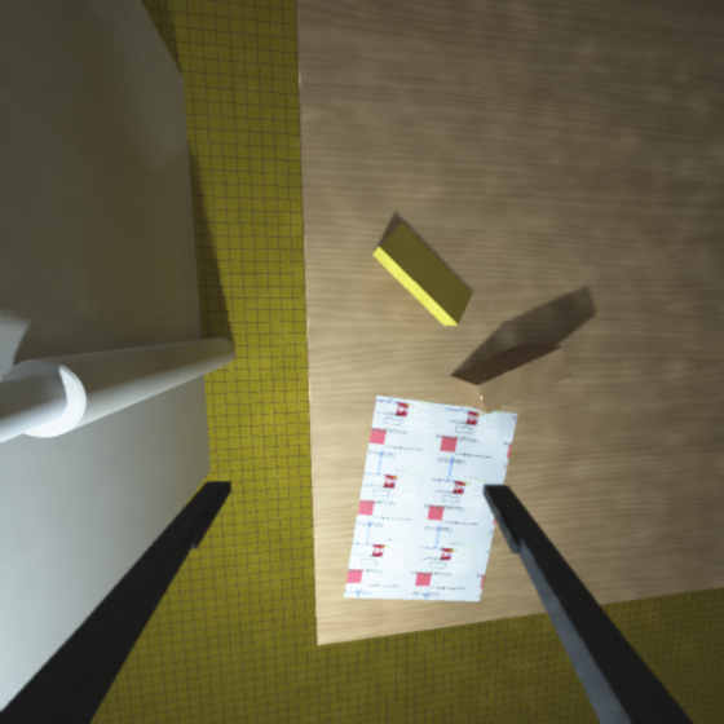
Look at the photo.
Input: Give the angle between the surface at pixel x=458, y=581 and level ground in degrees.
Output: 0 degrees
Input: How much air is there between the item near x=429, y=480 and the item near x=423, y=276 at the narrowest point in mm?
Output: 108mm
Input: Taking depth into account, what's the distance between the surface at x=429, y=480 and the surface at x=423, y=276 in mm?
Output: 283mm
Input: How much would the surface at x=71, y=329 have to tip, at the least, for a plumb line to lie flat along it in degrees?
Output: 0 degrees
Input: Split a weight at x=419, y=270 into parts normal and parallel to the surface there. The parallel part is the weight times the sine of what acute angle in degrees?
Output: 37 degrees
